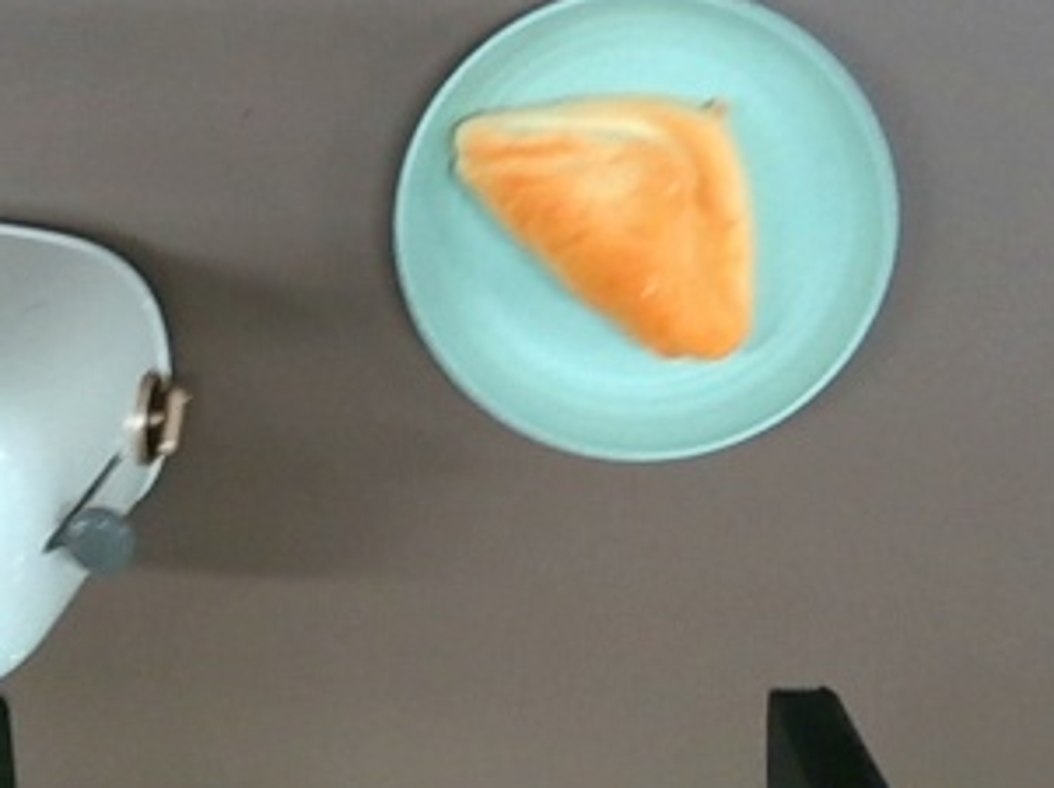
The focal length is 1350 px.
The bread @ (x=625, y=194) measures 3.8 inches across.
